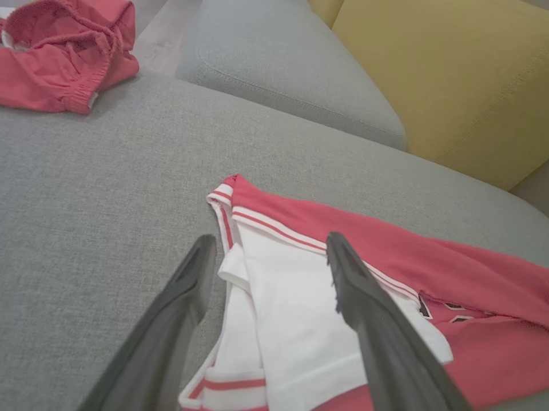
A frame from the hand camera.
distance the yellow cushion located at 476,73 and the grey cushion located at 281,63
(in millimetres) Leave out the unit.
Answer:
435
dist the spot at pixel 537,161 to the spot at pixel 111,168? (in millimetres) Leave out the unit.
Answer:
929
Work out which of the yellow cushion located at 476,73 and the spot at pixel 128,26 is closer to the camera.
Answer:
spot at pixel 128,26
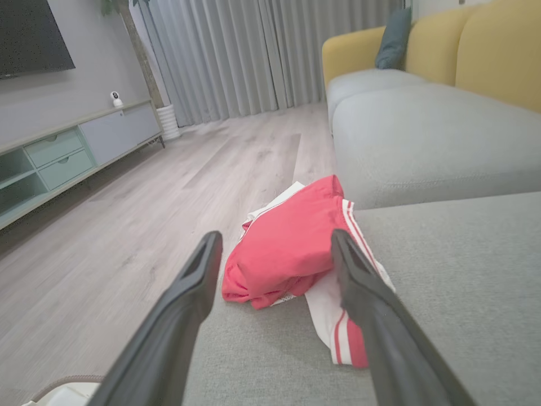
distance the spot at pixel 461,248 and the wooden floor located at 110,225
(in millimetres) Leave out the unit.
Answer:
1624
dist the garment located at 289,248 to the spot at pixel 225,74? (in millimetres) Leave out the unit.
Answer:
3825
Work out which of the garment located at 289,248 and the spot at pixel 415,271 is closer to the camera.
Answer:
garment located at 289,248
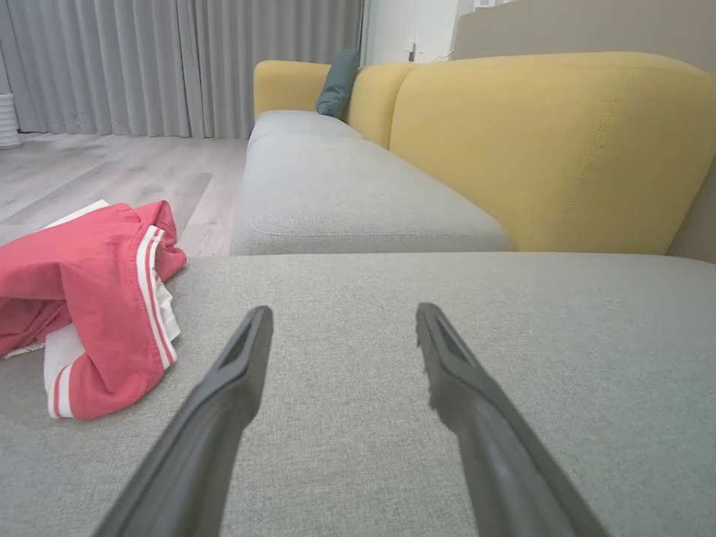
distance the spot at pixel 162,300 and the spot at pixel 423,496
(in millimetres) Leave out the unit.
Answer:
257
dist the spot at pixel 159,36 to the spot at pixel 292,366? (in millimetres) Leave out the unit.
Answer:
3810
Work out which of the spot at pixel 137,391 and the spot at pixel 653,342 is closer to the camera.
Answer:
spot at pixel 137,391
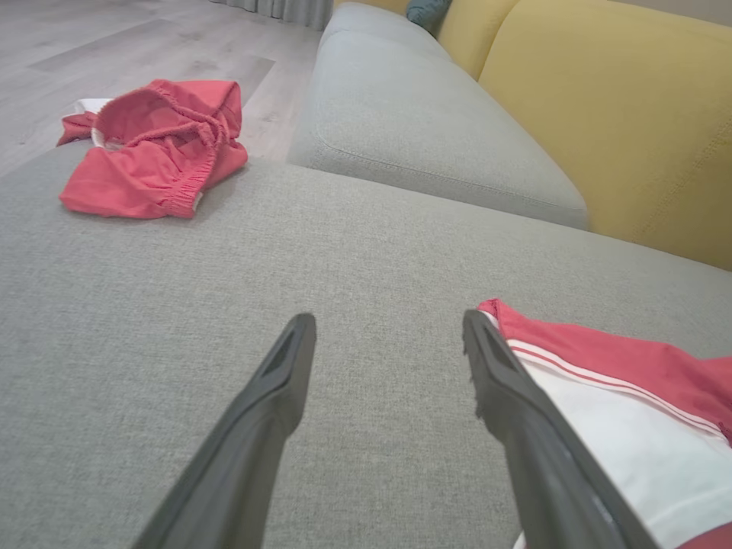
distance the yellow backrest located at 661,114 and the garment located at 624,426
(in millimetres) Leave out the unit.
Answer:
671
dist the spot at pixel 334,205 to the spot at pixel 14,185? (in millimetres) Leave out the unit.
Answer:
258
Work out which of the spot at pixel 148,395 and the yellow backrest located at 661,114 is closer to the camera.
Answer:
spot at pixel 148,395
